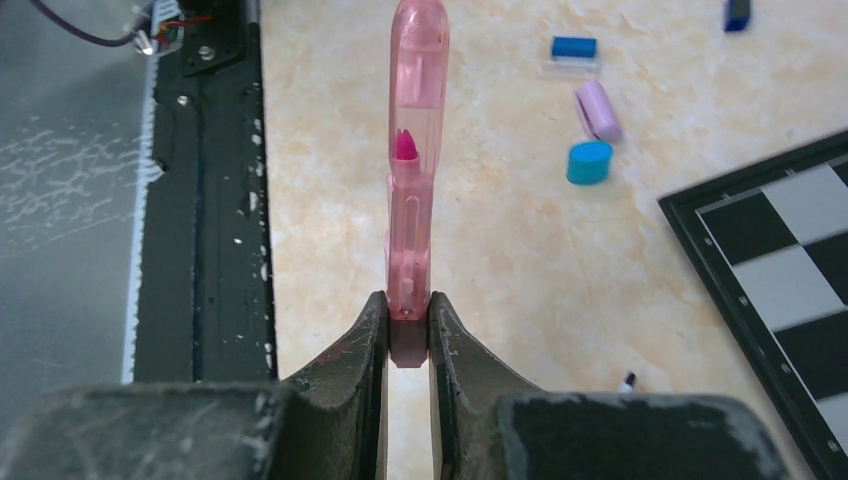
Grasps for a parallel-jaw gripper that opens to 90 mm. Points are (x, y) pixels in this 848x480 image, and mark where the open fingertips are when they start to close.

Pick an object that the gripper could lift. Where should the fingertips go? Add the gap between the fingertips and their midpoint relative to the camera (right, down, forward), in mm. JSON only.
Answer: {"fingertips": [[541, 171], [633, 168]], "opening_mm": 57, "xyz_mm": [107, -48, 284]}

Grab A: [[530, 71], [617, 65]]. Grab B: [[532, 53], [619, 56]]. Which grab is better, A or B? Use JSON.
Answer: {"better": "B", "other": "slips"}

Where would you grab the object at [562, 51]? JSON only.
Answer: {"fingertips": [[532, 57], [618, 55]]}

